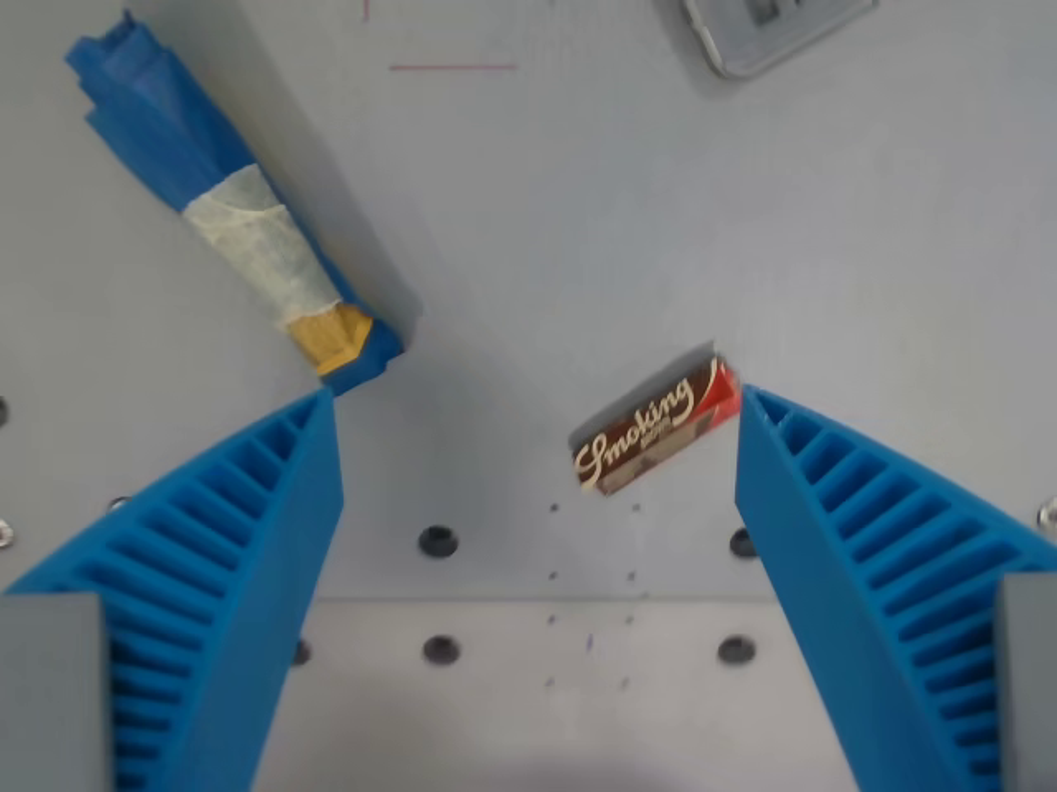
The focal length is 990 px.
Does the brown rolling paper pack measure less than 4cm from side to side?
Yes

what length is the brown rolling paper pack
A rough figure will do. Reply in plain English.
At its longest, the brown rolling paper pack measures roughly 8cm.

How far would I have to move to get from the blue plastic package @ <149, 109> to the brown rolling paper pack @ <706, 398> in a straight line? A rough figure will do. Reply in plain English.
Measured in 3D, the distance from the blue plastic package @ <149, 109> to the brown rolling paper pack @ <706, 398> is 23cm.

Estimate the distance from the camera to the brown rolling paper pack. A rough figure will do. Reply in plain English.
Seen from the camera, the brown rolling paper pack lies at a depth of 40cm.

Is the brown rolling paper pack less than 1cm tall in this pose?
No

